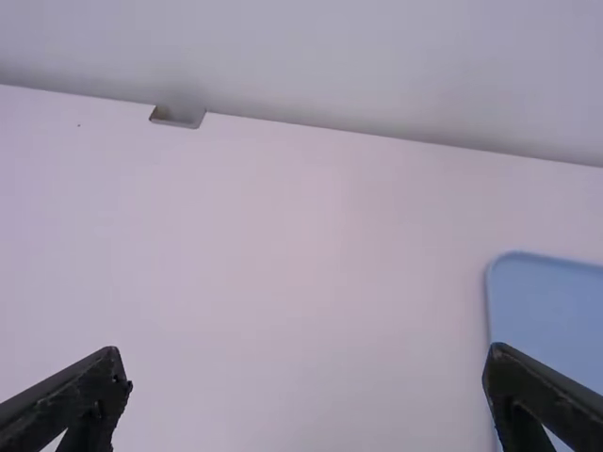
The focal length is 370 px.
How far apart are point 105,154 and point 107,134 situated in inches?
1.32

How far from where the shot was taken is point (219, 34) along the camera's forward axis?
0.398 meters

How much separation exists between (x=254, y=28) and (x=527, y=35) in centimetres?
26.7

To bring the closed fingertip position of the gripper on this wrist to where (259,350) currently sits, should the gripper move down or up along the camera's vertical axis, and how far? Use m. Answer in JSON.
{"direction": "down", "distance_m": 0.066}

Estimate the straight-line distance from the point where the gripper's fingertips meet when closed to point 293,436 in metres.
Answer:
0.218

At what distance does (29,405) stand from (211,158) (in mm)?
376

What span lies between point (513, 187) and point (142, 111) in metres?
0.447

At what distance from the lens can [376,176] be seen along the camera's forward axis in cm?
41.1

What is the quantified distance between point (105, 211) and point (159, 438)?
0.740 ft

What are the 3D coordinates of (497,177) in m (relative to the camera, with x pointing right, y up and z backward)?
(0.220, 0.060, -0.414)

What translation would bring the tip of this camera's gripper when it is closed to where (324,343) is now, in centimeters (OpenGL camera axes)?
(1.8, -6.1, -21.9)

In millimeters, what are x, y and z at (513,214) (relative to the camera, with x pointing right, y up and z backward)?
(223, 17, -388)

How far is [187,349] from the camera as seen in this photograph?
1.012ft

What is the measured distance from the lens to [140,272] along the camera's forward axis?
13.53 inches

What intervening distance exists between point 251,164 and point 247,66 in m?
0.115

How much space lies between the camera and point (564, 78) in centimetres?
37.3

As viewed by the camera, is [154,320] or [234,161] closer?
[154,320]

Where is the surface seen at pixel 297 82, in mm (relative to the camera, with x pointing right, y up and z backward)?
(-6, 173, -431)

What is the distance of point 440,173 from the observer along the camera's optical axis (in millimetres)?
416

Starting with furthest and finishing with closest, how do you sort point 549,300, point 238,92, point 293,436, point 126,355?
point 238,92 → point 549,300 → point 126,355 → point 293,436

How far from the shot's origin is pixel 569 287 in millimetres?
342

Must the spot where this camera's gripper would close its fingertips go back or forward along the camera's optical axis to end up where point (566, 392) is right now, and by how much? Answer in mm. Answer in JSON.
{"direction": "back", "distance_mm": 28}

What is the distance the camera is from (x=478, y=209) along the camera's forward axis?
1.281 feet

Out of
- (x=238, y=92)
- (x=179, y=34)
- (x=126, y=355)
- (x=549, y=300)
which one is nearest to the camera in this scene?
(x=126, y=355)

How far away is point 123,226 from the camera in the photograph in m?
0.369

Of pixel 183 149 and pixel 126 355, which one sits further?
pixel 183 149
